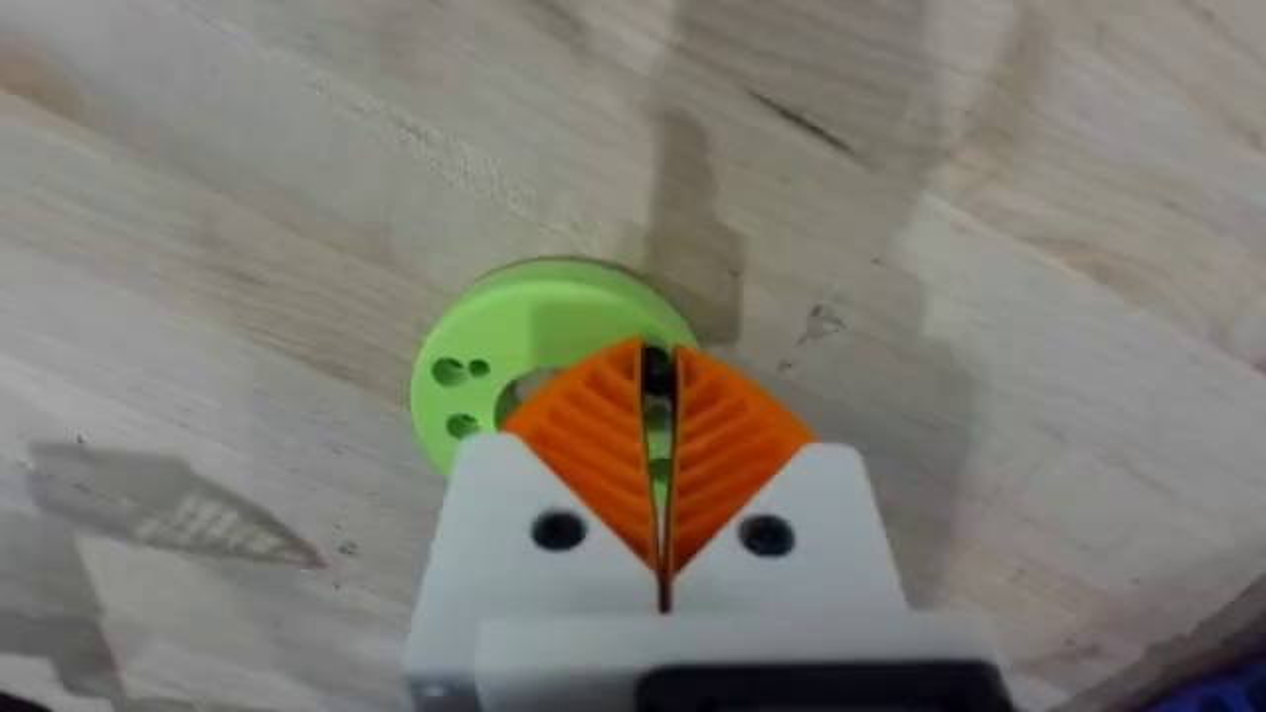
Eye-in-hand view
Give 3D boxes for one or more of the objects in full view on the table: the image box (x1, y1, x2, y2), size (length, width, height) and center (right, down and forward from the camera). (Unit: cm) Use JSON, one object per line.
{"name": "green plastic disc", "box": [411, 259, 696, 477], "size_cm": [8.6, 4.2, 2.0], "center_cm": [-3.1, -0.6, 21.0]}

